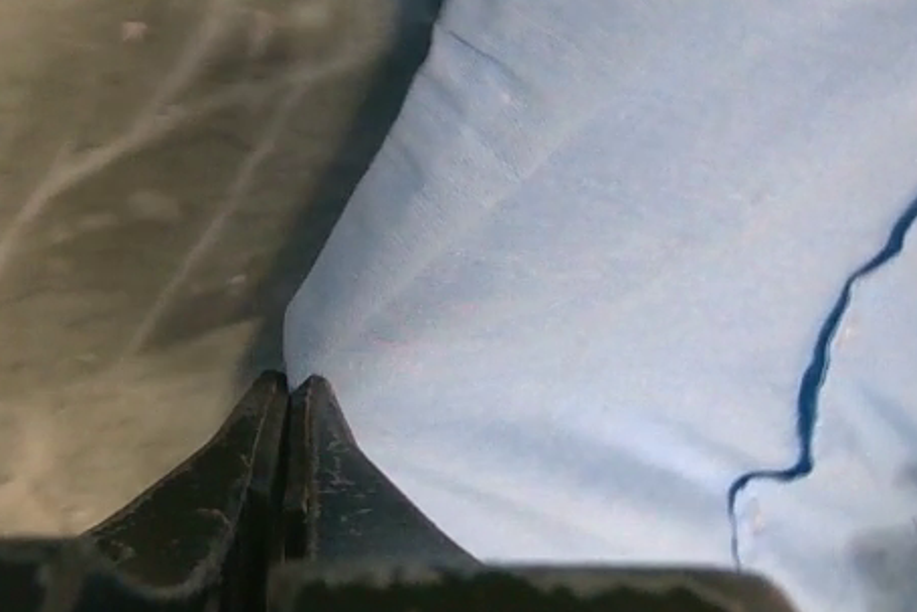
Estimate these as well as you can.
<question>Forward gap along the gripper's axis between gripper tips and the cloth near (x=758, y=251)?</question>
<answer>7.1 centimeters</answer>
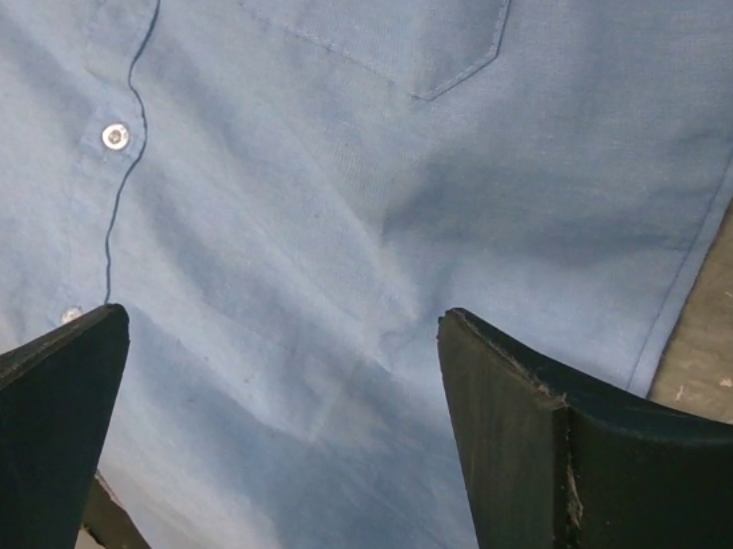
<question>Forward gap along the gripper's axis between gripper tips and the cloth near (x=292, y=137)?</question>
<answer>8.3 centimeters</answer>
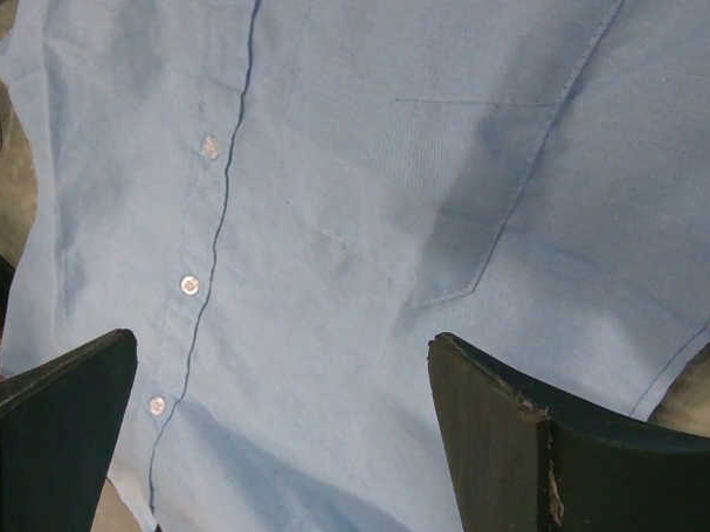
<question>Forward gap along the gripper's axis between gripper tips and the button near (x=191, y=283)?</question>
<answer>11.1 centimeters</answer>
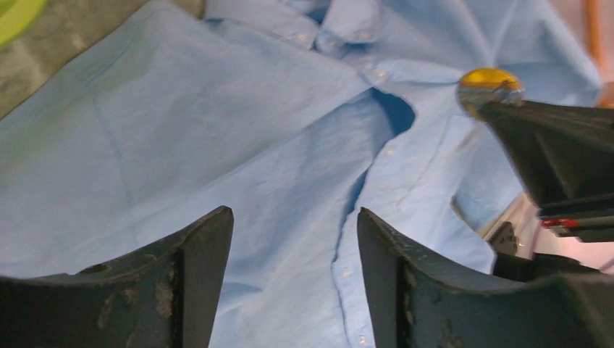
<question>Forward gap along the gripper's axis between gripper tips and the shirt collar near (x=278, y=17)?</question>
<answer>19.2 centimeters</answer>
